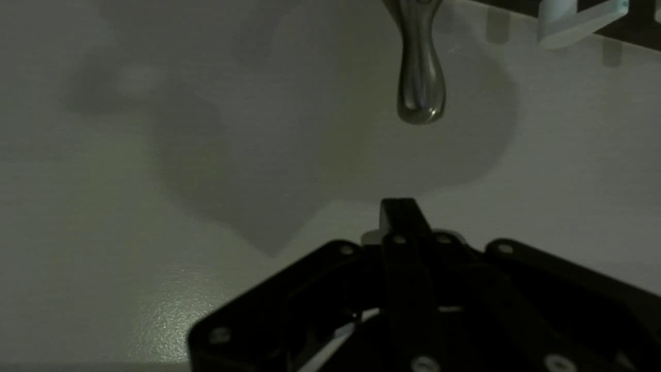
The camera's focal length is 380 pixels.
In the comparison between the surface at (16, 67) and the surface at (110, 307), the closer to the camera is the surface at (16, 67).
In the real scene, the surface at (590, 150) and the surface at (384, 111) are separated by 10 inches, point to point.
Measured from the camera, the surface at (24, 222) is 12 inches away.
The surface at (290, 196) lies at roughly 14 inches from the camera.
The distance between the lens and the surface at (384, 111) is 14 inches.
Comparing the surface at (253, 24) and the surface at (590, 150), the more distant object is the surface at (590, 150).
